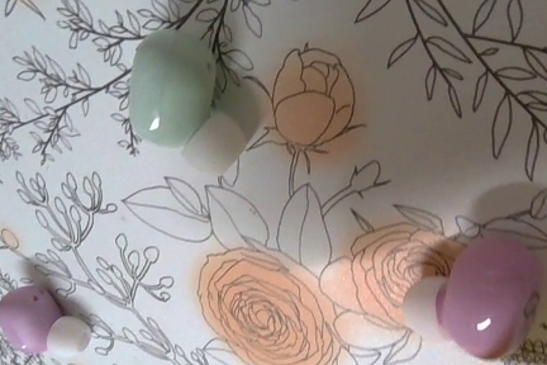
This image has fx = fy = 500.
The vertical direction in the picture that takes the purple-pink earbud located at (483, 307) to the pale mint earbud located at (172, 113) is up.
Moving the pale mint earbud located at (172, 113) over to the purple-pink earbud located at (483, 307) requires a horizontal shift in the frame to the right.
